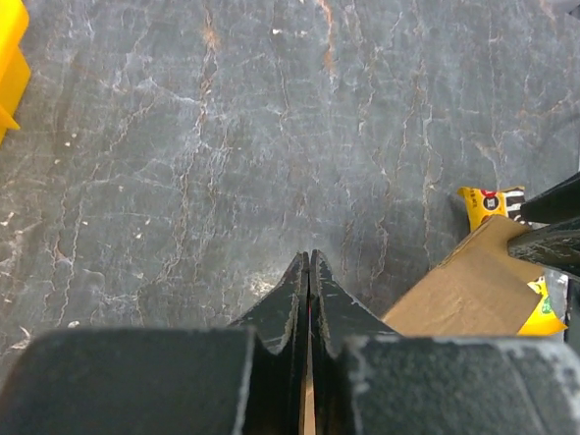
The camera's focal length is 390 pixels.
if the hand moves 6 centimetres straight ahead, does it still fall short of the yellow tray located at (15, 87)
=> Yes.
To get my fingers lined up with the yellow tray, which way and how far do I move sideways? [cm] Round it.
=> 18 centimetres to the left.
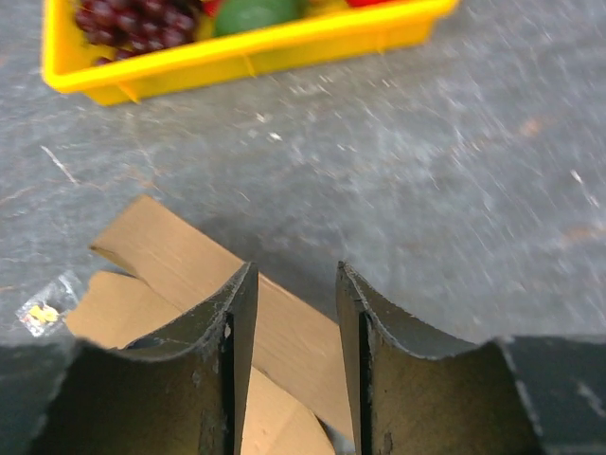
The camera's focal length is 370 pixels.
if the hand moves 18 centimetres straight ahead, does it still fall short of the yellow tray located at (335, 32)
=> Yes.
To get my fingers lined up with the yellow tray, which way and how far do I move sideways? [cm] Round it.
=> 3 centimetres to the right.
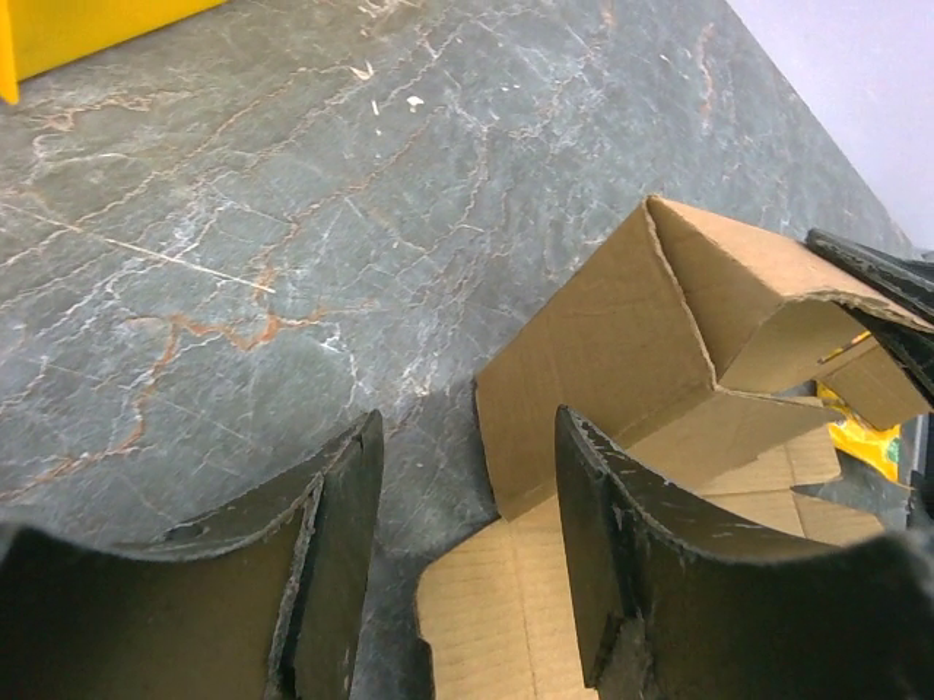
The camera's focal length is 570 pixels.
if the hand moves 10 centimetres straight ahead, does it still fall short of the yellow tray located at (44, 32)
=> No.
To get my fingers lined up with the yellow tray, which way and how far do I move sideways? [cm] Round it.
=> 11 centimetres to the left.
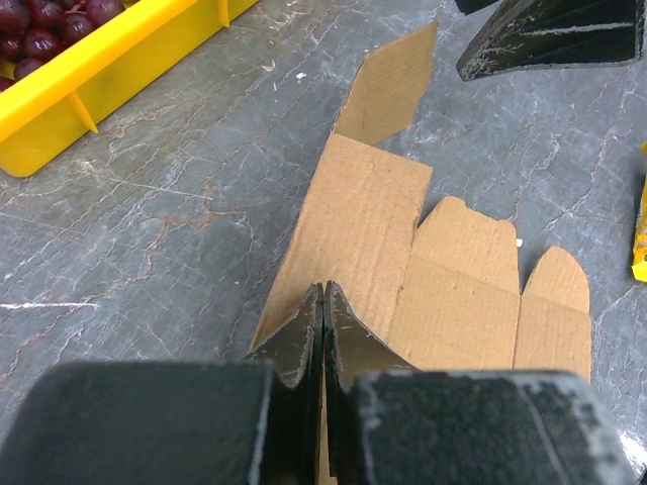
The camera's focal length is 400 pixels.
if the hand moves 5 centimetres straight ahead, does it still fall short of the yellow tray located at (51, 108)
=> Yes.
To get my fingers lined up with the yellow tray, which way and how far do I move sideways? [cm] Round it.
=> 14 centimetres to the left.
